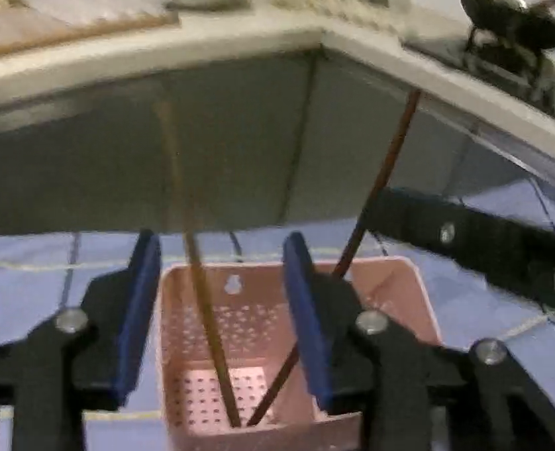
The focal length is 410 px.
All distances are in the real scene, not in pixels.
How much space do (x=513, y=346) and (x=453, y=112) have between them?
455 mm

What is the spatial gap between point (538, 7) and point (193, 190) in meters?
0.756

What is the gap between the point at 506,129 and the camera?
601mm

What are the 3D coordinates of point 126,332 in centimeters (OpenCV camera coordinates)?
(-3.2, 2.4, 8.3)

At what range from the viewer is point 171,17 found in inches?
24.09

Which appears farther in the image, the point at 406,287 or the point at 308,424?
the point at 406,287

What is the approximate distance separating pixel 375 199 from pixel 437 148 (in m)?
0.637

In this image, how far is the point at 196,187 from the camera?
2.555 ft

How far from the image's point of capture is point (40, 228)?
0.566m

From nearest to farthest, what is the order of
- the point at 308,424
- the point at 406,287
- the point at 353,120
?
the point at 308,424
the point at 406,287
the point at 353,120

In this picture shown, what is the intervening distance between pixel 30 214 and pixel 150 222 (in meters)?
0.242

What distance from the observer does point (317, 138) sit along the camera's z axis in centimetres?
92.5

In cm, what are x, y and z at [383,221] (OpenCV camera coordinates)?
(3.9, -0.1, 14.8)

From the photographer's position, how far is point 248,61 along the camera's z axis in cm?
69.2

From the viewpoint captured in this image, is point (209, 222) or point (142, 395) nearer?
point (142, 395)

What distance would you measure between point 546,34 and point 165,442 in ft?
2.969

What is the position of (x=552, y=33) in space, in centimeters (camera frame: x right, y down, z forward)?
(58.4, -34.9, 63.0)

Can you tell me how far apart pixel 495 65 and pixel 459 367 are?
84.7cm

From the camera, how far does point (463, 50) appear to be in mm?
799

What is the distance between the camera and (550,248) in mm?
84

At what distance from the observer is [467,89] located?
24.66 inches

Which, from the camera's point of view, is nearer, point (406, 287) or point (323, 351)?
point (323, 351)

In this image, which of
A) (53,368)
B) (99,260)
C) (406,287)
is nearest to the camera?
(53,368)
